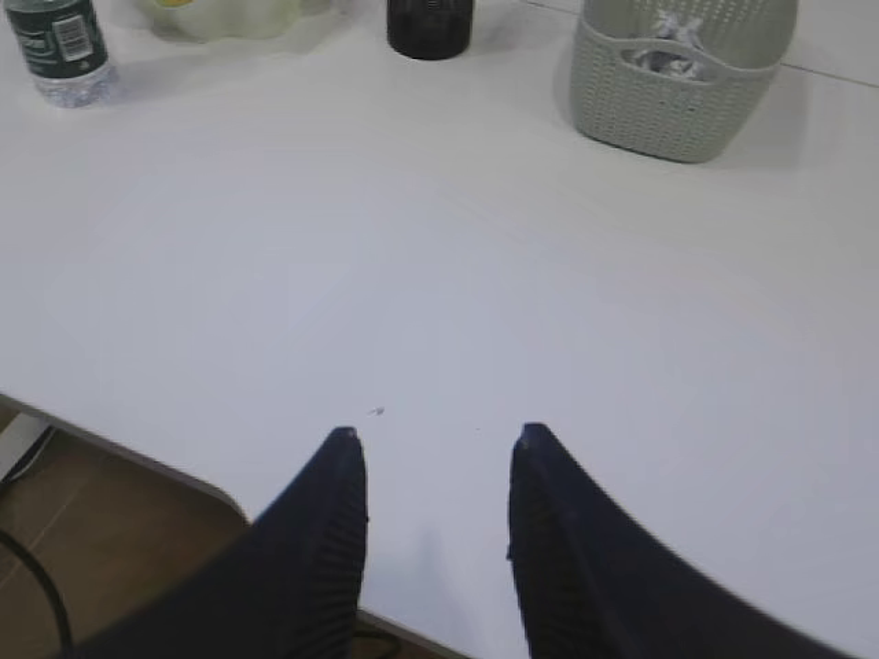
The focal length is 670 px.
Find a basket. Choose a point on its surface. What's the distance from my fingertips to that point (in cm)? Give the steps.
Where the fingertips would meet: pixel (435, 444), depth ≈ 12.1 cm
Basket: pixel (672, 83), depth ≈ 47.8 cm
Forward = object depth - fingertip depth = 47.8 - 12.1 = 35.7 cm
Right of the fingertips ≈ 16.3 cm
Down from the fingertips ≈ -18.0 cm
Straight-line distance = sqrt(forward^2 + right^2 + down^2) = sqrt(35.7^2 + 16.3^2 + (-18.0)^2) = 43.2 cm
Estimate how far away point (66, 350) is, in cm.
39.9
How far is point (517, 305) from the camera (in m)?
0.433
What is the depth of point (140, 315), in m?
0.418
